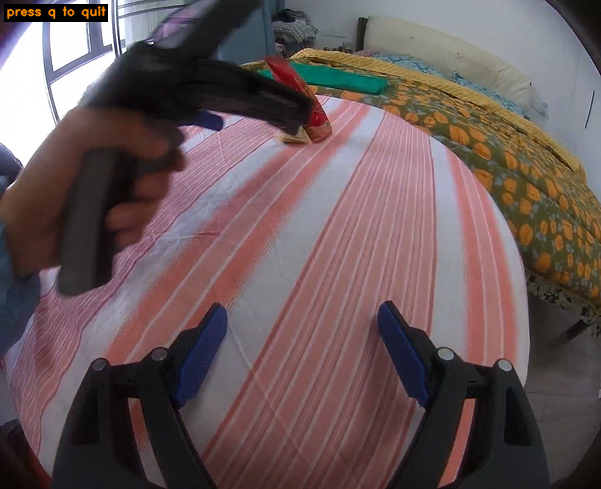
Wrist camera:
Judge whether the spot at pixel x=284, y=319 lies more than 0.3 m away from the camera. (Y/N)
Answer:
N
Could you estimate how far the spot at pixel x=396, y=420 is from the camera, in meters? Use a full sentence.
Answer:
Along the camera's viewing axis, the spot at pixel x=396, y=420 is 0.083 m out.
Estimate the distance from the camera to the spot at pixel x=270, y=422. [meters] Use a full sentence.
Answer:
Looking through the camera, the spot at pixel x=270, y=422 is about 0.084 m away.
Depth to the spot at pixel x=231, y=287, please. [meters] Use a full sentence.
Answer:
Looking through the camera, the spot at pixel x=231, y=287 is about 0.130 m away.
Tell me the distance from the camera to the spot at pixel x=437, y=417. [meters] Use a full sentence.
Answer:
In camera coordinates, the spot at pixel x=437, y=417 has a depth of 0.043 m.
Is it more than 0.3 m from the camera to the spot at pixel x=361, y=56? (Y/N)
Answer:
Y
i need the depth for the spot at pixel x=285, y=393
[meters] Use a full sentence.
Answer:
The camera sees the spot at pixel x=285, y=393 at a depth of 0.094 m.
